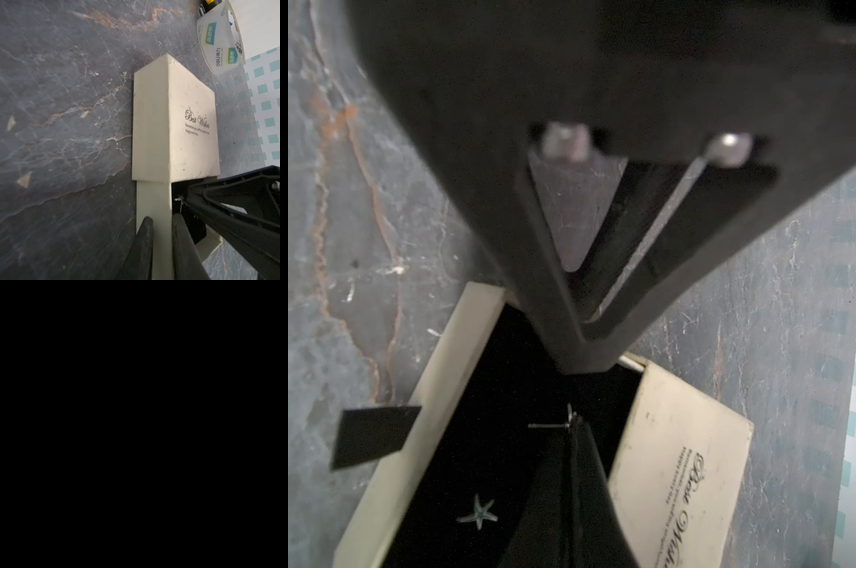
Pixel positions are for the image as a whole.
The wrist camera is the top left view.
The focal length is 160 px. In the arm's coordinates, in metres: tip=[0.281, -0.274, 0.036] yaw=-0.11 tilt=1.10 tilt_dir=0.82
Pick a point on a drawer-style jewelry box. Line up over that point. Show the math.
Drawer-style jewelry box: at (188, 126)
Where the gripper would land: (161, 224)
Gap right in the picture ≈ 0.016 m
Gap up in the picture ≈ 0.062 m
Picture right, in the arm's axes = (cos(yaw), sin(yaw)) = (cos(-0.11), sin(-0.11)) = (0.994, -0.110)
Picture up, in the arm's axes = (-sin(yaw), cos(yaw)) = (0.110, 0.994)
Move = gap right × picture right + gap up × picture up = 0.016 × (0.994, -0.110) + 0.062 × (0.110, 0.994) = (0.023, 0.060) m
New position = tip + move = (0.281, -0.274) + (0.023, 0.060) = (0.304, -0.214) m
Length of the move = √(0.023² + 0.060²) = 0.064 m
Lined up before moving (within 0.02 m)? 0.064 ≥ 0.02, so no
